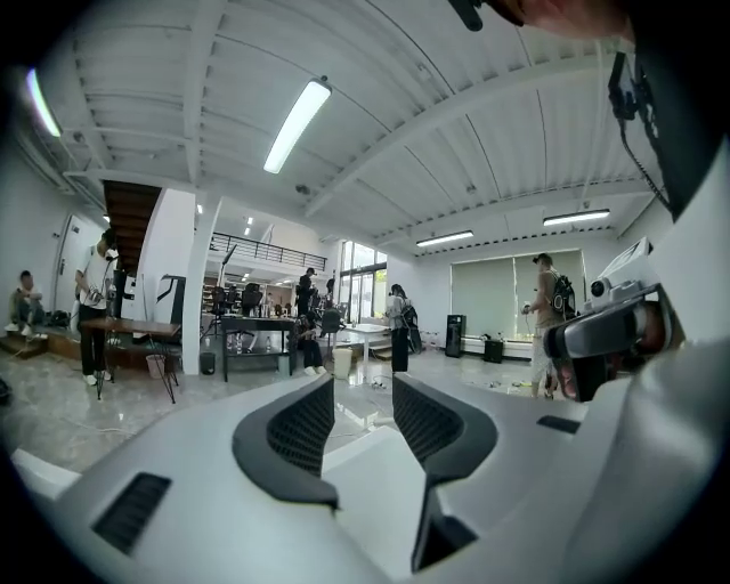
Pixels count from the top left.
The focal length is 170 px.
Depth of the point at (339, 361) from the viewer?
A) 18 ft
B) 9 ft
B)
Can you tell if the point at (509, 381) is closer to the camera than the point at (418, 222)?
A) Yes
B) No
A)
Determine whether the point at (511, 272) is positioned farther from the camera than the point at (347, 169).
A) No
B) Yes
B)
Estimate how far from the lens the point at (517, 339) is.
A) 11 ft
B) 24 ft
A)
